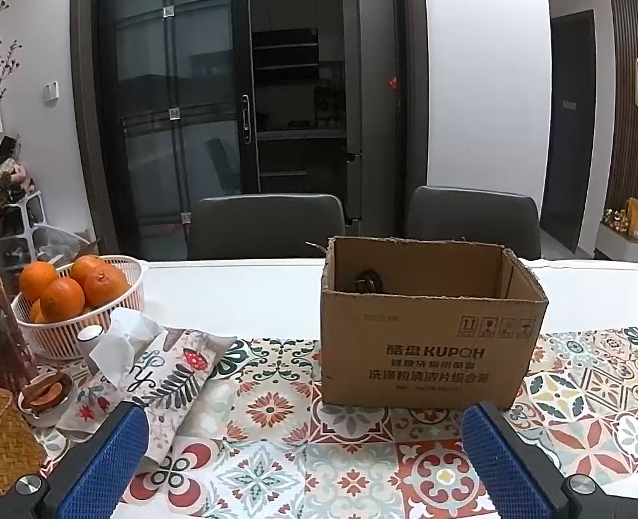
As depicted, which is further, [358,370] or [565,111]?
[565,111]

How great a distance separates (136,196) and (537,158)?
6.225 ft

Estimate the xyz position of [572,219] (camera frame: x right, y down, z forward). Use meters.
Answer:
(2.218, -0.400, 2.803)

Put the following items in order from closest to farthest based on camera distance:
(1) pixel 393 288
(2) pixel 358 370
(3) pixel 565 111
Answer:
1. (2) pixel 358 370
2. (1) pixel 393 288
3. (3) pixel 565 111

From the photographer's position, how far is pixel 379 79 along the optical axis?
5.220ft

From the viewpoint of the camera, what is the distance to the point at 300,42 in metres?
2.65

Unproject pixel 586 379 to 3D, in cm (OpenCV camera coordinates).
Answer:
(37.8, 15.6, 41.7)

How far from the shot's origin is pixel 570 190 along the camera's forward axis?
9.274ft

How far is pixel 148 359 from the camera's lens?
1.269ft

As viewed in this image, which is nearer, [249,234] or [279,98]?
[249,234]

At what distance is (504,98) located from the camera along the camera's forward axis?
1382 millimetres

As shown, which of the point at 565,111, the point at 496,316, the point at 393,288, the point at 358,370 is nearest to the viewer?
the point at 496,316

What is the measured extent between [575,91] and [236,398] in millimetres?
3543

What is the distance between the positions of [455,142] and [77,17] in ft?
5.86

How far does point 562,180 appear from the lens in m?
2.95

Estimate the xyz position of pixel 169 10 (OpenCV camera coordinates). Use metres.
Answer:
(-0.650, -1.141, 1.355)

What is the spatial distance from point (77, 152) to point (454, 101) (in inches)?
66.59

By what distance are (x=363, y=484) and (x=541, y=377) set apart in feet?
0.95

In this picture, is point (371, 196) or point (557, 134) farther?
point (557, 134)

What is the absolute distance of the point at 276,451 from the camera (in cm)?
35.2

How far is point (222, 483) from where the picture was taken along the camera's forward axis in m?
0.31

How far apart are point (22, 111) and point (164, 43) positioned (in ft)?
2.70

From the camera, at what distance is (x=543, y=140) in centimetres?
144.3
